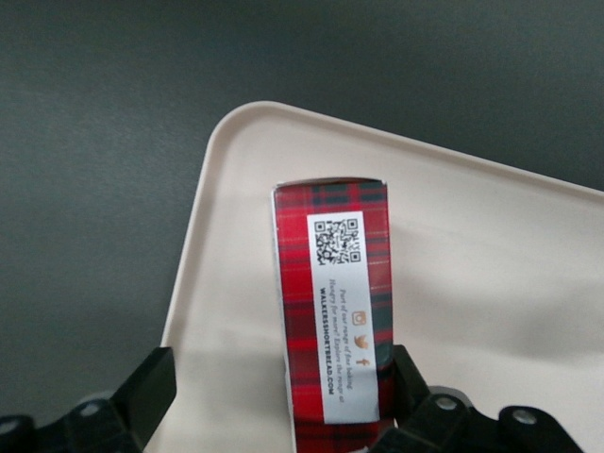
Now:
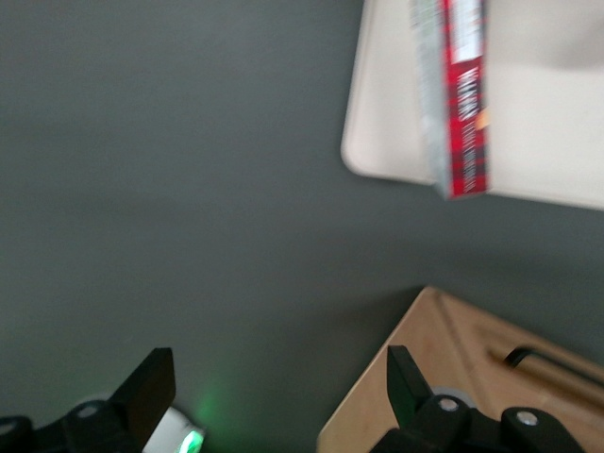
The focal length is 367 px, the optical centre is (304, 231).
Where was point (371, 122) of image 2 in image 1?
[197, 421]
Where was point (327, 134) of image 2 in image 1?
hidden
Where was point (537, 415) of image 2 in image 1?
on the gripper
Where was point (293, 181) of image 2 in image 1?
out of view
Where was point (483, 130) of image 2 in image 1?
out of view
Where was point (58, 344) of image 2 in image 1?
out of view
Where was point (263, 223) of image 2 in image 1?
out of view
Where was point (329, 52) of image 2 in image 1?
[125, 289]
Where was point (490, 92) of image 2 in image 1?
hidden
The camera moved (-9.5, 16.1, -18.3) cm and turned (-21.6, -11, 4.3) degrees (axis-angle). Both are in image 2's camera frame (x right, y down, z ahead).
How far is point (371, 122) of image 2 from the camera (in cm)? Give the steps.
Match in image 1: (197, 421)
Lens distortion: small
Without the rotation = (197, 421) rotated by (21.6, 11, -4.3) degrees = (286, 269)
Shift in y = 269 − 122 = 147 px
Pixels from centre = 269 − 231 = 38 px
Depth = (focal length × move down − pixels from centre × move ahead) ÷ shift = (367 × 16.1 − 38 × (-18.3)) ÷ 147 = (5908.7 − (-695.4)) ÷ 147 = 6604.1 ÷ 147 = 44.9 cm
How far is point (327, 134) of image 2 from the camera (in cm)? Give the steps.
Match in image 1: hidden, so can't triangulate
Depth ≈ 46.1 cm
